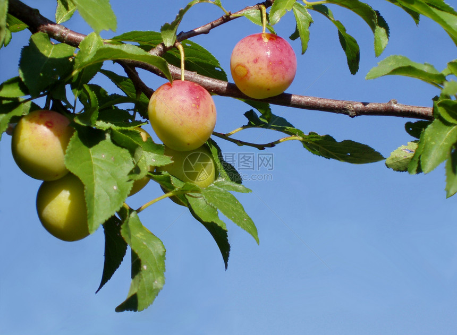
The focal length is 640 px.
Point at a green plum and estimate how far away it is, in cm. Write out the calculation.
Position in the image: (182, 114)
Edges: (167, 83), (197, 147)
Span in the image = √((197 - 167)² + (147 - 83)²) = 71 px
Actual span ≈ 3.5 cm
Depth = focal length × actual span / span in the image = 640 × 3.5 / 71 = 31.5 cm
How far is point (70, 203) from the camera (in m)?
0.300
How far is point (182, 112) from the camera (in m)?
0.313
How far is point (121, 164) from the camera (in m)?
0.284
